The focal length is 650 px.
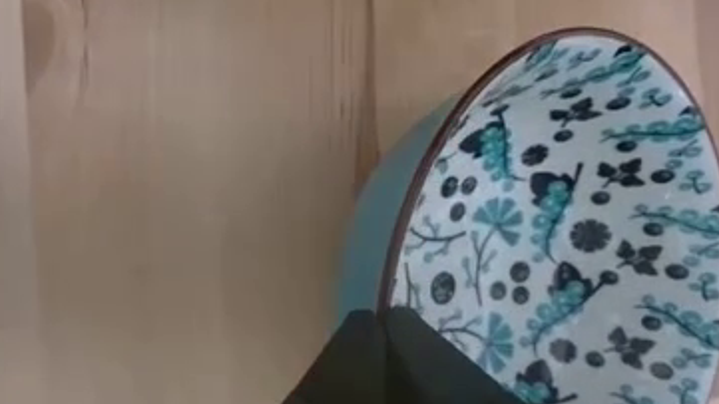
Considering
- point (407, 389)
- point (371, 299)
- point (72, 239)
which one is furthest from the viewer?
point (72, 239)

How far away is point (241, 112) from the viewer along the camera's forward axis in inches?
6.84

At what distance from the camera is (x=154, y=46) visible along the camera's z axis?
16.6cm

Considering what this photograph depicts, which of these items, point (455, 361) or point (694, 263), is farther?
point (694, 263)

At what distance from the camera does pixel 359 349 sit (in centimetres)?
8.7

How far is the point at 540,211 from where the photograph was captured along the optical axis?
0.186 m

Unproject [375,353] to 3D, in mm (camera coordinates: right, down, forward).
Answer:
(2, 20, 86)

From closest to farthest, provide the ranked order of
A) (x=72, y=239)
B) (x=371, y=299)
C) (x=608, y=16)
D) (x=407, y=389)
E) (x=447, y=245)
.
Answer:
(x=407, y=389), (x=371, y=299), (x=72, y=239), (x=447, y=245), (x=608, y=16)

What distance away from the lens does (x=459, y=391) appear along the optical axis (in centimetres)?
7.6

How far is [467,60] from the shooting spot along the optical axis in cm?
19.6

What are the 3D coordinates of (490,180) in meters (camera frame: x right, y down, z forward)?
(0.036, -0.006, 0.183)

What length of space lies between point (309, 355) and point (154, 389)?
0.141 ft

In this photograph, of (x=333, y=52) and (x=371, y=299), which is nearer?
(x=371, y=299)

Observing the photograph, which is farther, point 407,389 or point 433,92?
point 433,92

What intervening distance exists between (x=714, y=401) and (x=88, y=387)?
8.16 inches

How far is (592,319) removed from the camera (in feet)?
0.605

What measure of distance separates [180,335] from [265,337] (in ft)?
0.076

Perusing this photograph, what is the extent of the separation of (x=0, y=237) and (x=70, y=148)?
0.028 meters

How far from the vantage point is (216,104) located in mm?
171

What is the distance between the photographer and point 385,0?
187 mm

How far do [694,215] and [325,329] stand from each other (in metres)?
0.102

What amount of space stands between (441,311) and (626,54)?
80 mm

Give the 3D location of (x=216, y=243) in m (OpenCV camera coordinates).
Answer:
(-0.039, 0.011, 0.172)
